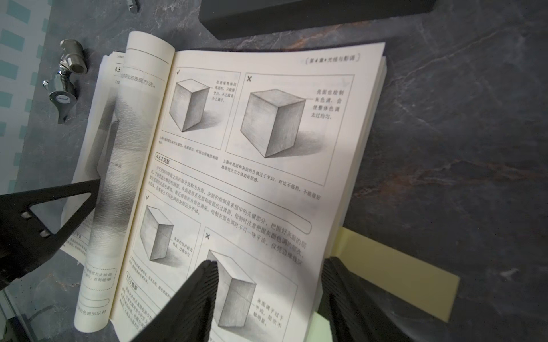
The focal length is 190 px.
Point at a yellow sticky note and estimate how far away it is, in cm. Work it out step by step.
Position in the image: (394, 272)
Edges: (386, 291), (403, 253)
Size in pixels = sqrt((403 - 386)**2 + (291 - 253)**2) = 42 px
Physical size ~ 2.2 cm
Distance = focal length * physical size / size in pixels = 190 * 2.2 / 42 = 10.0 cm
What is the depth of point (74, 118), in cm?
31.0
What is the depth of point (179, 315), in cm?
6.0
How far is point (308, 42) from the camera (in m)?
0.14
